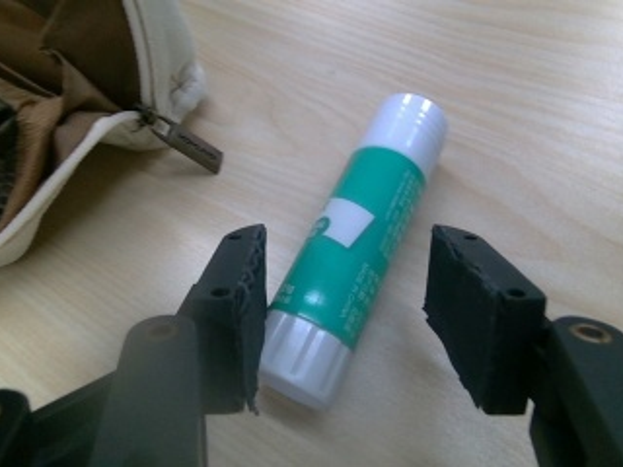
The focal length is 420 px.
Is a glue stick in the frame?
Yes

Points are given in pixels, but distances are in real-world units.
need distance the spot at <41, 265> to the spot at <88, 343>
Roughly is fine.
34 mm

Compute the depth of the spot at <145, 308> in camera coordinates. Roughly is fine.
129 mm

